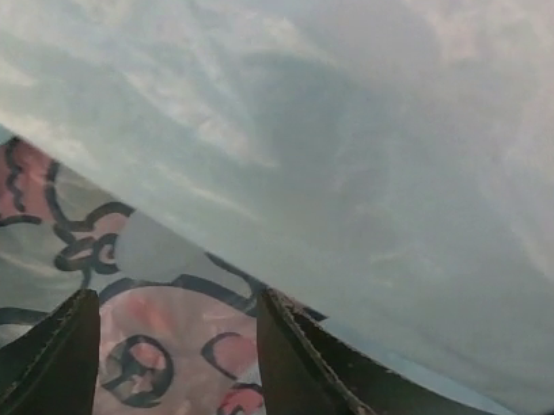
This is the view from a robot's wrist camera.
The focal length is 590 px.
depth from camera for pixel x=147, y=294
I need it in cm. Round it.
18 cm
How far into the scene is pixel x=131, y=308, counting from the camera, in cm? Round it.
18 cm
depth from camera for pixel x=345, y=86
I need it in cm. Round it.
18 cm
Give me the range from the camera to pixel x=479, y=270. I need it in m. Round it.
0.18 m
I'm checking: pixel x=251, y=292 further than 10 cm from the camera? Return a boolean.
True
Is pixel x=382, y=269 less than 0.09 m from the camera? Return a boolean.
False
